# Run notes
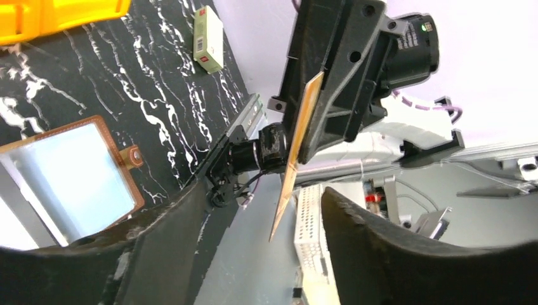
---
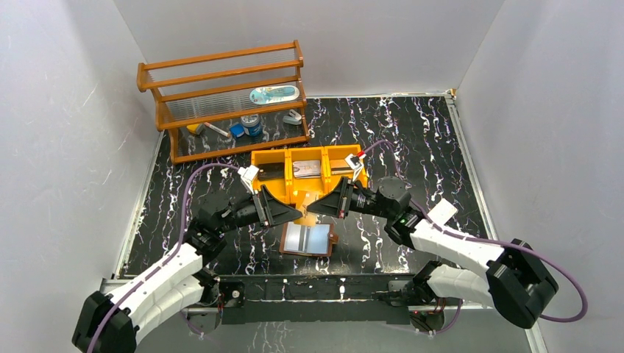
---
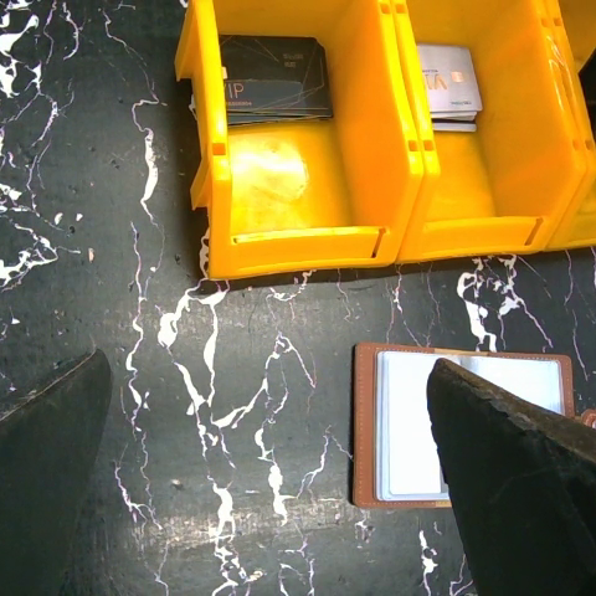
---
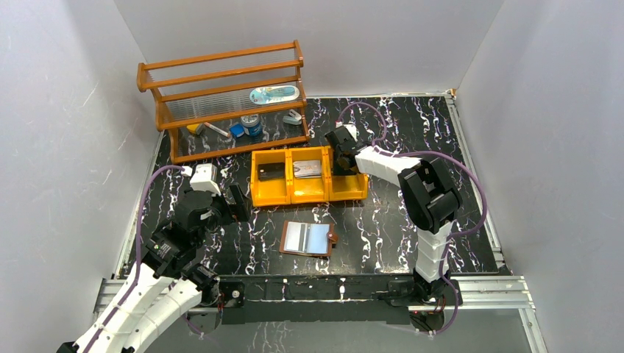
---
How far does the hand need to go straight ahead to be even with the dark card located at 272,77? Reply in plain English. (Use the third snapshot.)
In the gripper's forward direction, the gap from the tips to the dark card located at 272,77 measures 26.5 centimetres.
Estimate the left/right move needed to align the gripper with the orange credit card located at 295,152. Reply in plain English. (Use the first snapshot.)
The lateral offset of the orange credit card located at 295,152 from the gripper fingertips is 2.1 centimetres to the right.
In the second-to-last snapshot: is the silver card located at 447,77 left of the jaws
no
